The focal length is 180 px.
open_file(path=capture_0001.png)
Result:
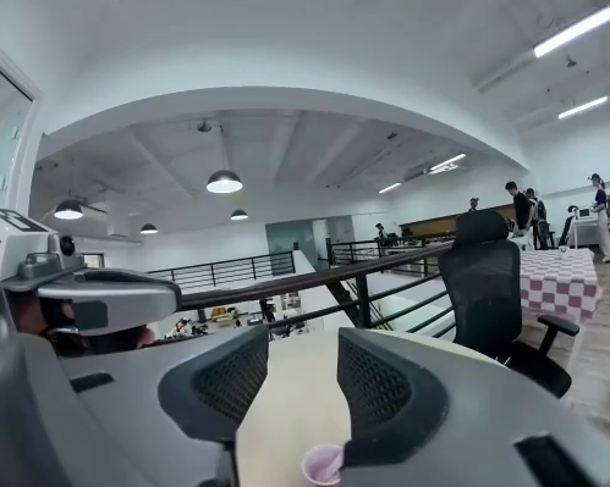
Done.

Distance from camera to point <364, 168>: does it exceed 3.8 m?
Yes.
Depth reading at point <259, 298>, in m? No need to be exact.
0.9
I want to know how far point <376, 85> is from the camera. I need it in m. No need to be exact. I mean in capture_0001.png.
1.2
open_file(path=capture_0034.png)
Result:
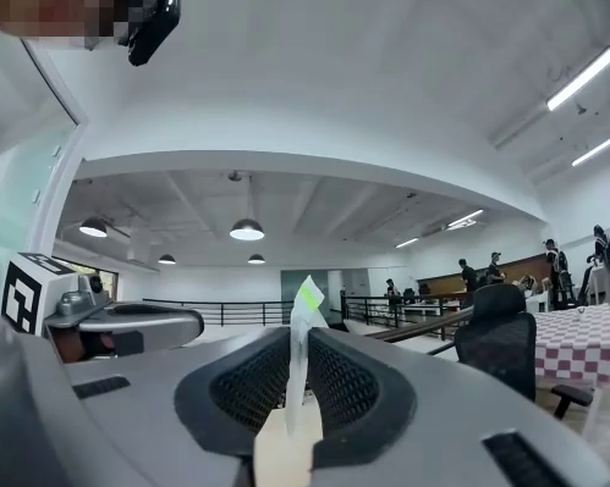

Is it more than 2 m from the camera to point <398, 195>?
Yes.
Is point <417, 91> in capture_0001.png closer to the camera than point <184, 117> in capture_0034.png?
No.
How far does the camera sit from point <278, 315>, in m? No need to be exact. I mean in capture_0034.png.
6.6
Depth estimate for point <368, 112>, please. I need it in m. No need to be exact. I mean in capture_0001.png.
1.3
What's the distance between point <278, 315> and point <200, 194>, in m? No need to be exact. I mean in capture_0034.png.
4.9
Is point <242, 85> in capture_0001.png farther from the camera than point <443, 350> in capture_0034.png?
No.
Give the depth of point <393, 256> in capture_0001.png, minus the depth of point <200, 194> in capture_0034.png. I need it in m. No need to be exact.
-2.9
